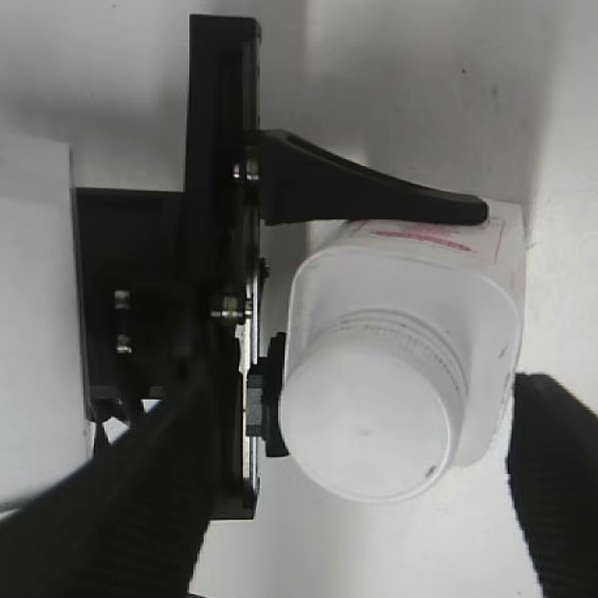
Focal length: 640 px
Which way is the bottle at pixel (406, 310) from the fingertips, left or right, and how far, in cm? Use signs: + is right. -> +1.0
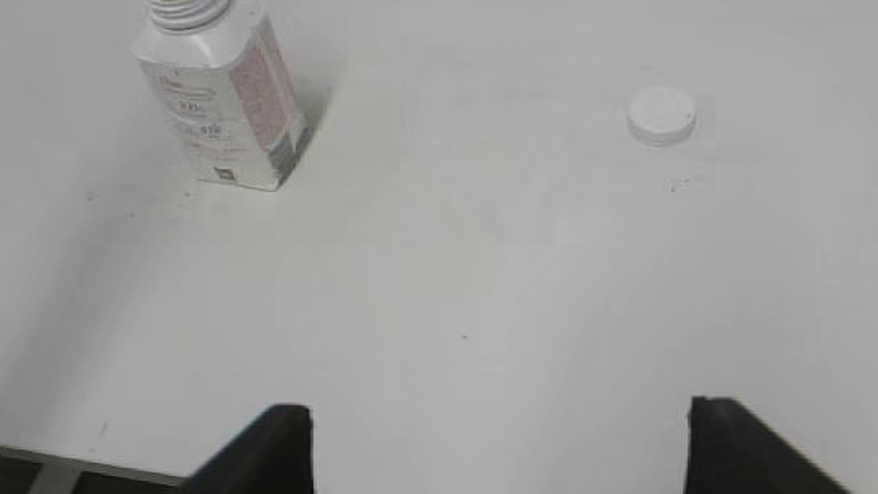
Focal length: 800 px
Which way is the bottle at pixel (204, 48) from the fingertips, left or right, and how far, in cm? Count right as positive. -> -13.8
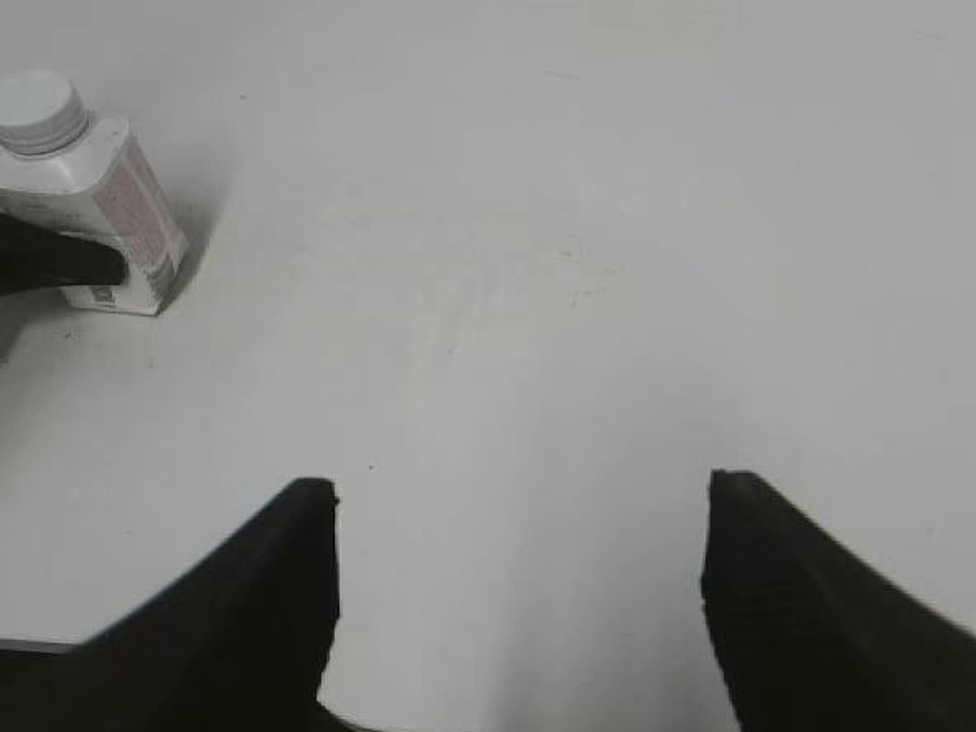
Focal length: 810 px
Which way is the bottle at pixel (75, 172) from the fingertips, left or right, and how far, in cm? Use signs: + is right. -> -20.1
